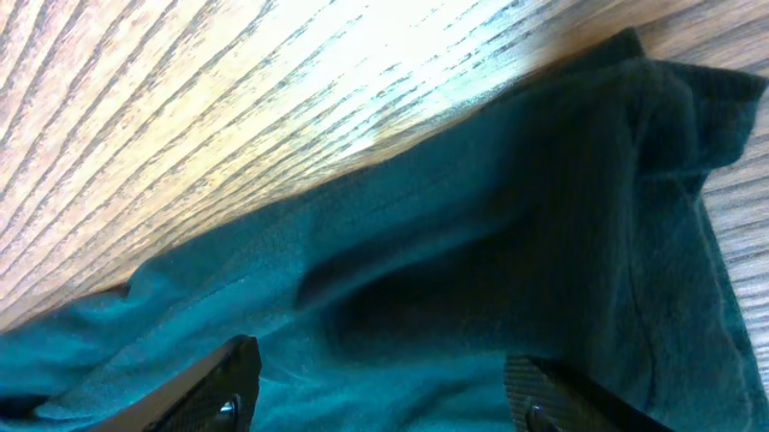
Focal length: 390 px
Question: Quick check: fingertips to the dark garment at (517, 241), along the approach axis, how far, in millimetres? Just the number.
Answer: 27

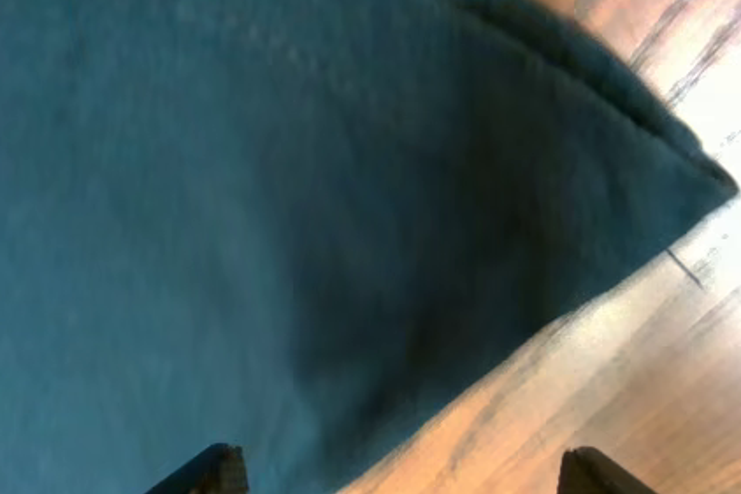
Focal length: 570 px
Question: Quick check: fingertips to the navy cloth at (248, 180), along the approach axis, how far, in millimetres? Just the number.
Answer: 24

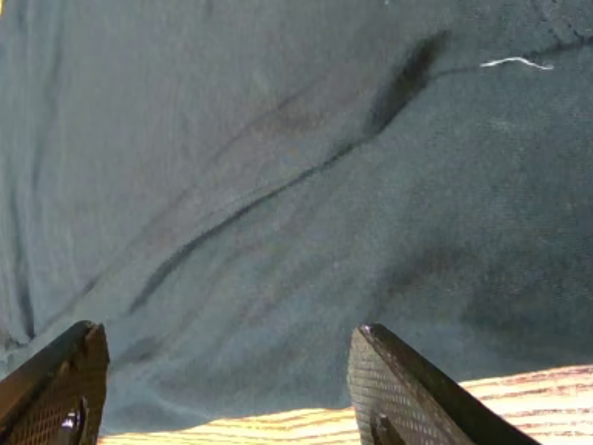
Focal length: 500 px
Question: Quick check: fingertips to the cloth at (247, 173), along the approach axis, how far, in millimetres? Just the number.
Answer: 109

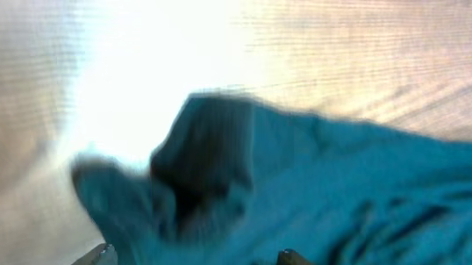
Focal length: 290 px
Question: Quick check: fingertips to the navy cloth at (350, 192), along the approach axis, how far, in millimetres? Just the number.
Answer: 155

